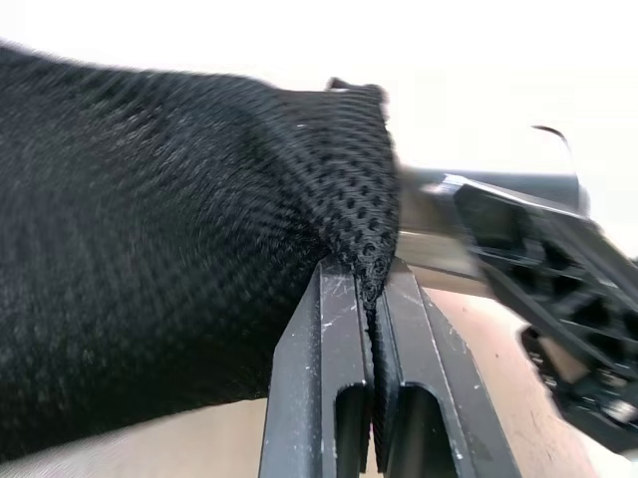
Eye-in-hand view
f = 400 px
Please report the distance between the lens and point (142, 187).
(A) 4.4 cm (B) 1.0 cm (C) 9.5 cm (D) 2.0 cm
C

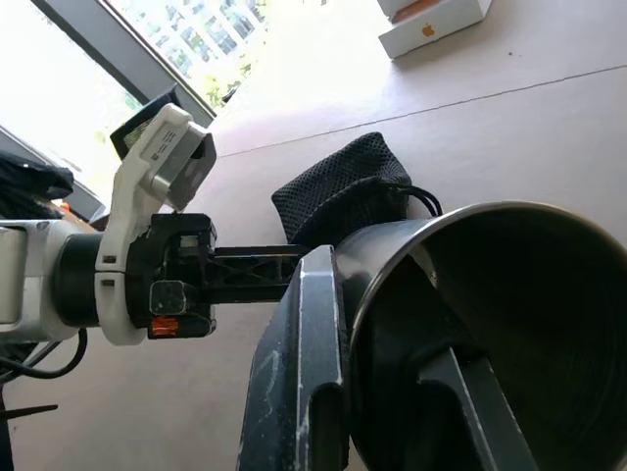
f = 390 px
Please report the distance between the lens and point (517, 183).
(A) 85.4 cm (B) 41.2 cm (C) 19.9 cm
C

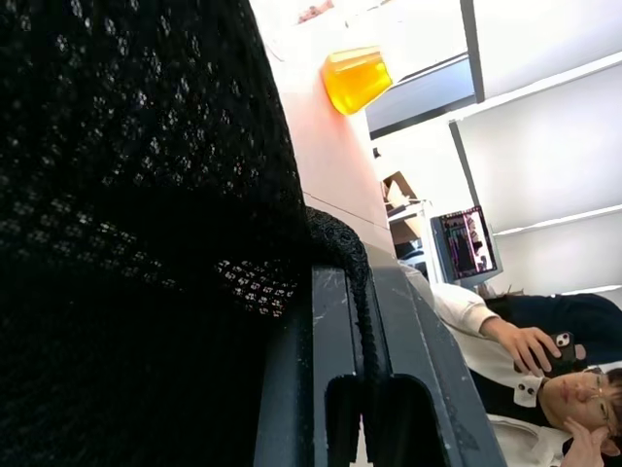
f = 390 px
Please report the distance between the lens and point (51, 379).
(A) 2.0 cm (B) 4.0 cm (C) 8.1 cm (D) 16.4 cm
C

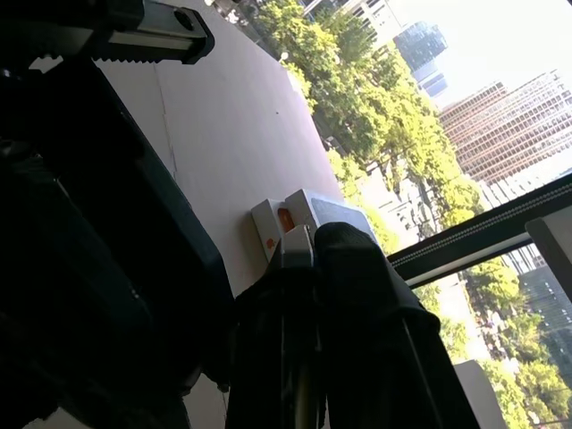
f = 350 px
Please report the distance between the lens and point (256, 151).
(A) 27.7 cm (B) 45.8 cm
B

